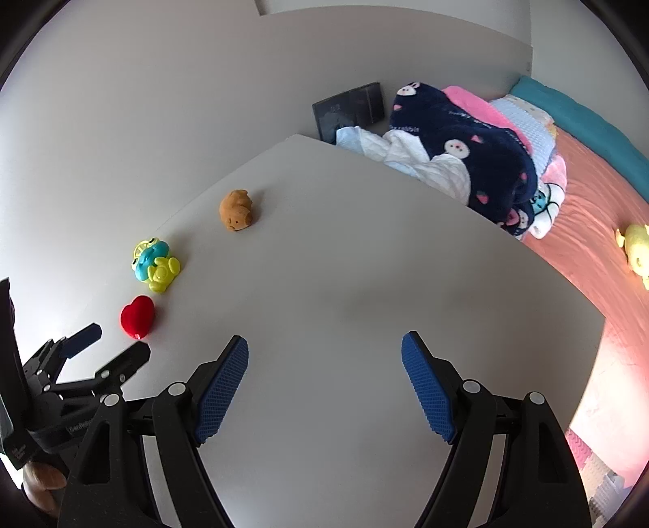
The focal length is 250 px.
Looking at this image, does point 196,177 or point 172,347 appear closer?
point 172,347

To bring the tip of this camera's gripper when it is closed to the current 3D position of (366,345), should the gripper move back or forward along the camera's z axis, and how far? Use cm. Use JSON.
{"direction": "forward", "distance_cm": 4.0}

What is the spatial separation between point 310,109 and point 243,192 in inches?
8.80

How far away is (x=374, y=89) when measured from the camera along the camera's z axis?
15.44 inches

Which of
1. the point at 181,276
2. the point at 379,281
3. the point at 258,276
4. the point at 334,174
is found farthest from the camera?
the point at 334,174

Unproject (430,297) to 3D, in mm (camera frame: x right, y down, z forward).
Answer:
(82, 18, 178)

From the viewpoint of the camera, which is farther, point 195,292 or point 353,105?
point 353,105

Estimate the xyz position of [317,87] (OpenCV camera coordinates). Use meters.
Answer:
(-0.011, -0.311, 0.334)

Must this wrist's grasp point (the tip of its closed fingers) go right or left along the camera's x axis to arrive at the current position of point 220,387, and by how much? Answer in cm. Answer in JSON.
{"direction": "left", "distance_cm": 4.0}

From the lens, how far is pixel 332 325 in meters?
0.182

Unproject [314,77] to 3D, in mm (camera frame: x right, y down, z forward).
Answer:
(-15, -322, 318)

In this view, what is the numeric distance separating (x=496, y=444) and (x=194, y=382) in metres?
0.184

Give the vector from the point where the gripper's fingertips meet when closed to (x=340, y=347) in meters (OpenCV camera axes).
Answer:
(0.011, 0.016, 0.043)

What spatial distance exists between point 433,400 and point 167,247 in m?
0.296

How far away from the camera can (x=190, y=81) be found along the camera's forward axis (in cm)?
21.4

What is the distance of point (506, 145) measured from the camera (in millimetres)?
286

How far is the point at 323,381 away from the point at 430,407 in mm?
96

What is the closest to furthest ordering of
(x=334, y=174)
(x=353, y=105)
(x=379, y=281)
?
(x=379, y=281), (x=334, y=174), (x=353, y=105)

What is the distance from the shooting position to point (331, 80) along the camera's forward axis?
0.337m

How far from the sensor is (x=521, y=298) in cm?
15.6

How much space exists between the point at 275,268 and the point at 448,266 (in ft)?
0.492

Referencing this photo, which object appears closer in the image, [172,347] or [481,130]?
[172,347]

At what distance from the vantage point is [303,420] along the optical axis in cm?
14.8

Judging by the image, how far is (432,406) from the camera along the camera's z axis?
0.077 metres

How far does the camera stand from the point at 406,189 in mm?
245

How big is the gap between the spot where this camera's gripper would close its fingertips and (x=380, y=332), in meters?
0.058

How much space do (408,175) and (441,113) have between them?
22.3 cm
